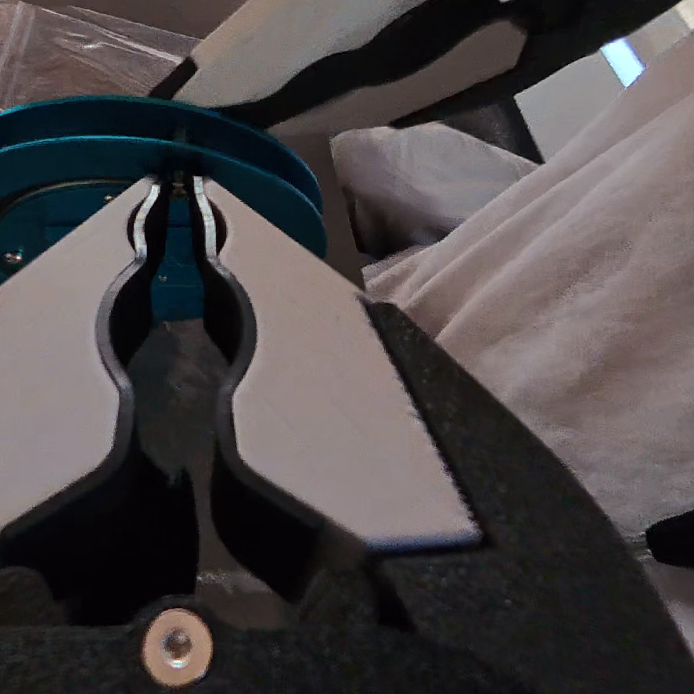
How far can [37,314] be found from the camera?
8.4 cm

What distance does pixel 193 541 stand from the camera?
0.724ft

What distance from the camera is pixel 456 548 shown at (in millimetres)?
72

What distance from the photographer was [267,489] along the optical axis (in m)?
0.073

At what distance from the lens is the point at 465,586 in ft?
0.227

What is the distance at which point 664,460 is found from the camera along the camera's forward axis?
0.254 m

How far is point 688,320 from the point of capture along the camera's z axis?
0.258 meters
